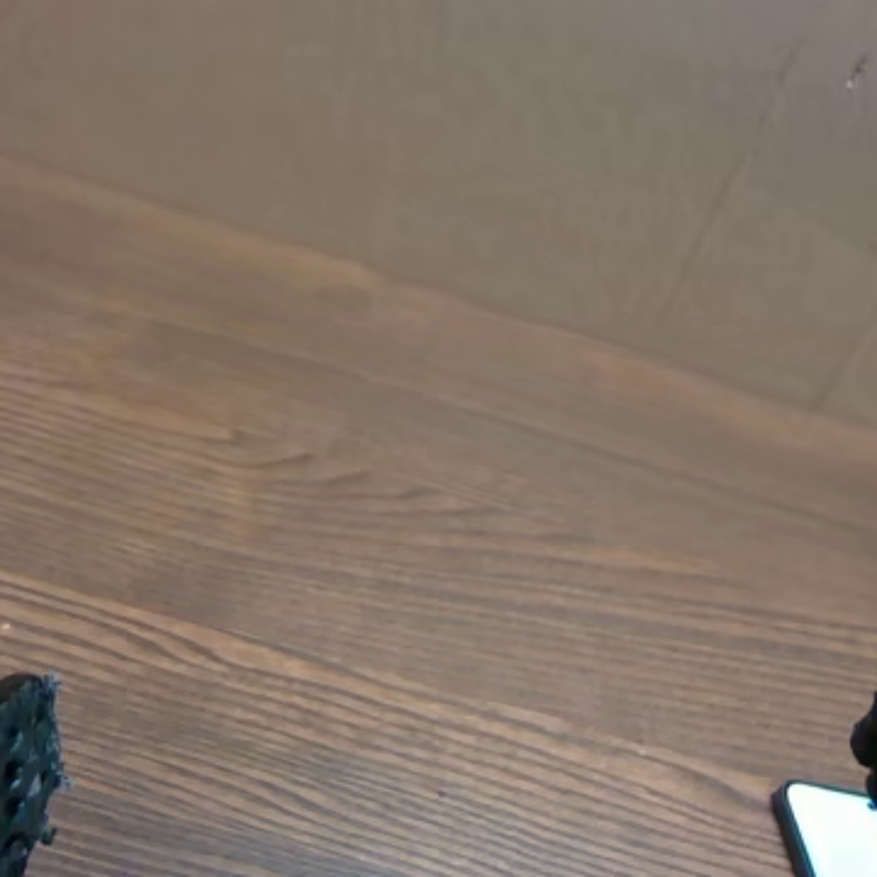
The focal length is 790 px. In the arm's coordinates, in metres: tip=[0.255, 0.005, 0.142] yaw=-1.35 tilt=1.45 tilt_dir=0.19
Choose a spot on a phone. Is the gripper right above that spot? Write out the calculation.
Phone: pixel (831, 819)
Spot straight below the gripper: below the picture
Gap right in the picture ≈ 0.196 m
Gap up in the picture ≈ 0.106 m
Picture right, in the arm's axes = (cos(yaw), sin(yaw)) = (cos(-1.35), sin(-1.35)) = (0.219, -0.976)
Picture up, in the arm's axes = (-sin(yaw), cos(yaw)) = (0.976, 0.219)
Move = gap right × picture right + gap up × picture up = 0.196 × (0.219, -0.976) + 0.106 × (0.976, 0.219) = (0.146, -0.168) m
New position = tip + move = (0.255, 0.005) + (0.146, -0.168) = (0.401, -0.163) m
Distance to move = √(0.146² + (-0.168)²) = 0.223 m
Lined up (within 0.02 m)? 0.223 ≥ 0.02, so no
